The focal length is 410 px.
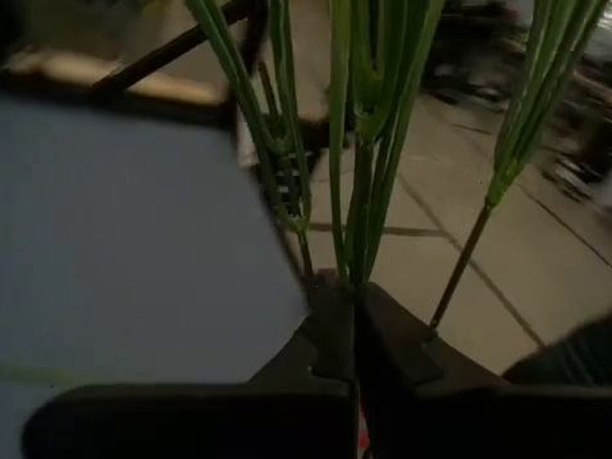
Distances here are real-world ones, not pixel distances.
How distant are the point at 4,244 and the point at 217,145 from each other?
376mm

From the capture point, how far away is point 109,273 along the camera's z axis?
17.40 inches

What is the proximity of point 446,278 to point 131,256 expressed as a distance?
1.920 metres

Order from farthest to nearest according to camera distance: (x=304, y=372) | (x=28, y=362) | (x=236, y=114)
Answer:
(x=236, y=114) → (x=28, y=362) → (x=304, y=372)

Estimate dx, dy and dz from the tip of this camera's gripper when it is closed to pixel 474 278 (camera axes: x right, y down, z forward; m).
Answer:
(0.905, 0.247, 2.097)

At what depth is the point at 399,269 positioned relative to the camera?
2.047 meters

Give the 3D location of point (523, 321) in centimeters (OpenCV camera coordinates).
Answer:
(109.7, 46.7, 202.8)

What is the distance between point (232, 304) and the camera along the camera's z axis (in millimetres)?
471

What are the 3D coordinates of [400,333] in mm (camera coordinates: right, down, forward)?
(17, 19, 75)

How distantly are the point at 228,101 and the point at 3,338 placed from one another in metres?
0.530

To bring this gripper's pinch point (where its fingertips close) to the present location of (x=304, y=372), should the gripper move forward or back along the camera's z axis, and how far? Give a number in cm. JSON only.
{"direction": "back", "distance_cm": 4.8}

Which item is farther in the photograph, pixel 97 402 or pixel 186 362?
pixel 186 362

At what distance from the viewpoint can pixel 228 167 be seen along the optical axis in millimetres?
688

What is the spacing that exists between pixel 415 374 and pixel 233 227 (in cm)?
52.6

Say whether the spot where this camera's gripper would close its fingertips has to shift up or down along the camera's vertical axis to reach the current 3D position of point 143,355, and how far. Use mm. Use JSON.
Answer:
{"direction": "down", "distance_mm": 97}

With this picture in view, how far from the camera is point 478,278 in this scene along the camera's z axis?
2221 millimetres

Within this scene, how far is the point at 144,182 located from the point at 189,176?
2.75 inches

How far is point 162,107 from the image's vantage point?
0.733 metres

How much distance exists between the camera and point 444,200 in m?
2.854

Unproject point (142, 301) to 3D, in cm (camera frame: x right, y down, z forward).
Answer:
(-16.9, 7.4, 43.0)

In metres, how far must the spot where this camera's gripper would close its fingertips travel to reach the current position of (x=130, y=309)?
0.368

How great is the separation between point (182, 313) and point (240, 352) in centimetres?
7.4

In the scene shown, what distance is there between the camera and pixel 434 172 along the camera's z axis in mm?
3195

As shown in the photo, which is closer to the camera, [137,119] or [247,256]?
[247,256]

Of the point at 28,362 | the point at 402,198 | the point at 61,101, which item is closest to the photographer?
the point at 28,362

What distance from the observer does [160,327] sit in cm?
41.5
